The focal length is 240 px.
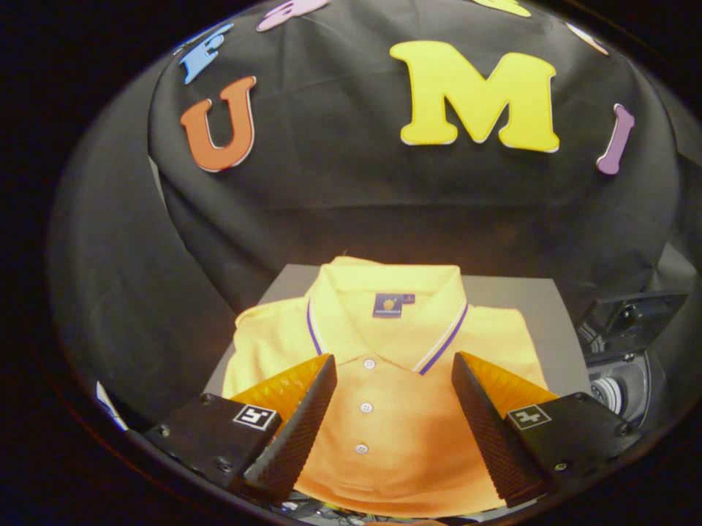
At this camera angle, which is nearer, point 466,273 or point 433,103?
point 433,103

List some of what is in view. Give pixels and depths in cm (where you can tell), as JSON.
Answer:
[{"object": "small washing machine", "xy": [619, 387]}, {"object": "folded yellow polo shirt", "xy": [385, 365], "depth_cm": 16.8}, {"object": "grey board", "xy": [545, 307], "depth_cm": 19.3}]

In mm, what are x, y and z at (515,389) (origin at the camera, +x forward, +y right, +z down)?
(78, 76, 73)

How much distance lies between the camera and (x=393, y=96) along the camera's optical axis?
0.348 meters

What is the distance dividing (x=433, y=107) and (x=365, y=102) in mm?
138

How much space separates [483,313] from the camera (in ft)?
0.653

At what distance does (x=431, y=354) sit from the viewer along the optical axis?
0.540 feet

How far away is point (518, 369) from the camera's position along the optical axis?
5.22 inches

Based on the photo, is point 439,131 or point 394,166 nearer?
point 439,131

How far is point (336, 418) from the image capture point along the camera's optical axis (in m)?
0.134

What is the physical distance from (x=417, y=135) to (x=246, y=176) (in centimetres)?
45.0

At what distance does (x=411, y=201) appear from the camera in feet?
1.711

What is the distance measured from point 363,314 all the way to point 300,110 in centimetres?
50.3

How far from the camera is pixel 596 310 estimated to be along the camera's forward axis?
54.3cm

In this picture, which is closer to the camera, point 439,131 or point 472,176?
point 439,131

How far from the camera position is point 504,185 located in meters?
0.436

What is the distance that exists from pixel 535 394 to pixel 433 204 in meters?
0.519

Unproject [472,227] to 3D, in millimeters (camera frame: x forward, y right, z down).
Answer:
(541, 306, -107)
